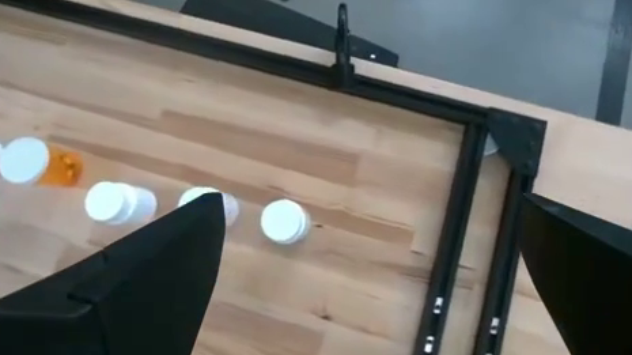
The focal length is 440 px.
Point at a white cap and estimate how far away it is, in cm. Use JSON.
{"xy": [23, 161], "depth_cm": 41.7}
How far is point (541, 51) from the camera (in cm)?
134.5
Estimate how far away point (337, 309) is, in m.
0.44
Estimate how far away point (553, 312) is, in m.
0.09
